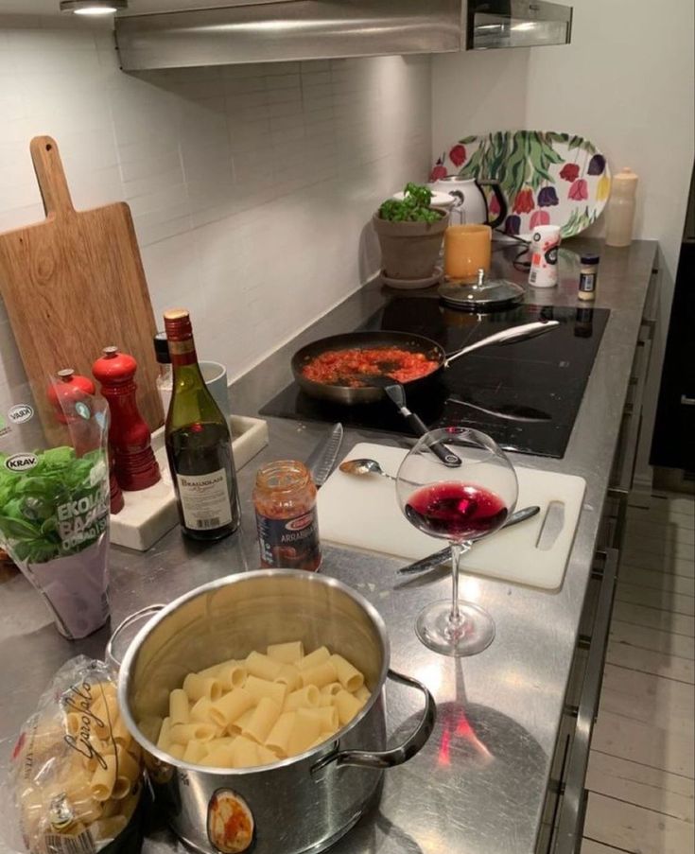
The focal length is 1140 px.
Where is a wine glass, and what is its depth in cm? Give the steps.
Location: (457, 523)
Opposite edges: (455, 655), (457, 427)
Apparent size = √((457 - 455)² + (655 - 427)²) = 228 px
Physical size ≈ 24.3 cm
Distance from the camera = focal length · physical size / apparent size = 1140 · 24.3 / 228 = 121.5 cm
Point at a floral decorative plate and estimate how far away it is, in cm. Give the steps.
Location: (534, 178)
Opposite edges: (443, 153), (608, 195)
Apparent size = √((608 - 443)² + (195 - 153)²) = 170 px
Physical size ≈ 37.0 cm
Distance from the camera = focal length · physical size / apparent size = 1140 · 37.0 / 170 = 248.1 cm
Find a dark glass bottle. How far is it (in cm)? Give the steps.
Location: (199, 443)
Opposite edges: (176, 310), (214, 539)
Apparent size = √((214 - 176)² + (539 - 310)²) = 232 px
Physical size ≈ 27.0 cm
Distance from the camera = focal length · physical size / apparent size = 1140 · 27.0 / 232 = 132.7 cm
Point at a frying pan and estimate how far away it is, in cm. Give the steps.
Location: (401, 343)
Opposite edges: (295, 375), (558, 324)
Apparent size = √((558 - 295)² + (375 - 324)²) = 268 px
Physical size ≈ 42.3 cm
Distance from the camera = focal length · physical size / apparent size = 1140 · 42.3 / 268 = 179.9 cm
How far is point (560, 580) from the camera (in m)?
1.276
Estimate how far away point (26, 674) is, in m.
1.192
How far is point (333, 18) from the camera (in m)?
1.351
